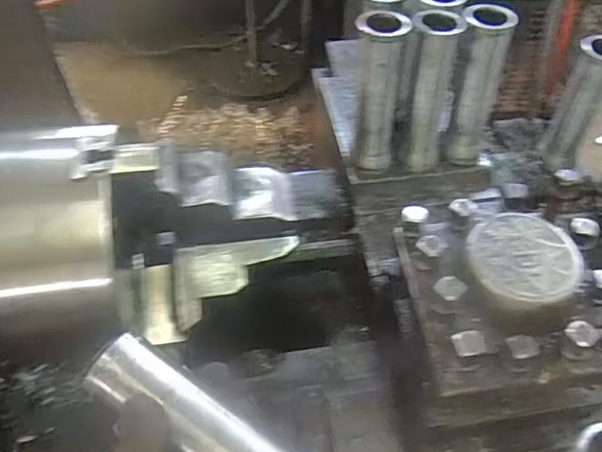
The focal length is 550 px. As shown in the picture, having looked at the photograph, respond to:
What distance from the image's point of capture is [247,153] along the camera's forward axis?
4.644ft

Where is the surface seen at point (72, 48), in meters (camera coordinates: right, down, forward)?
(-0.912, -0.716, 2.267)

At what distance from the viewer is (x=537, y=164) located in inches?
29.29

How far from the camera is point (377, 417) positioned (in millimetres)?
549

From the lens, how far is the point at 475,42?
0.559 meters

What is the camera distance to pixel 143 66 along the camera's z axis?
232.7 centimetres

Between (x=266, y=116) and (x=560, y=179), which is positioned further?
(x=266, y=116)

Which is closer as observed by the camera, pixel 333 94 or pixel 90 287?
pixel 90 287

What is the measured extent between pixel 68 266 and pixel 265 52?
2.029 m

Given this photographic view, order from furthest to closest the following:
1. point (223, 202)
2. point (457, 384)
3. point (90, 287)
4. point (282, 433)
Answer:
point (282, 433) > point (223, 202) > point (90, 287) > point (457, 384)

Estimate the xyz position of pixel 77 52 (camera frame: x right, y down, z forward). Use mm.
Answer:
(-899, -707, 2293)

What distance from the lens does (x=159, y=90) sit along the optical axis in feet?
7.779

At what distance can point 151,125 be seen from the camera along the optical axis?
154.9 cm

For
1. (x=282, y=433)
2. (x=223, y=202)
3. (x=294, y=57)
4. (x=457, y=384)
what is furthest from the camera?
(x=294, y=57)

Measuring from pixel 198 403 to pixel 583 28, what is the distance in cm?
179.3

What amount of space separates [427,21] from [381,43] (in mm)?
57

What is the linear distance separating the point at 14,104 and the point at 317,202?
43.9 centimetres

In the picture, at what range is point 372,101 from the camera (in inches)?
23.96

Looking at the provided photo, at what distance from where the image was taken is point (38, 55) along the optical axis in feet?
2.748

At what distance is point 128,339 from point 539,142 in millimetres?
613

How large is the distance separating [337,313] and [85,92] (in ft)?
6.518

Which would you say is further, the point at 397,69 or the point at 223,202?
the point at 397,69

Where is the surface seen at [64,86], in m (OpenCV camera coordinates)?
(-0.381, -0.228, 0.923)
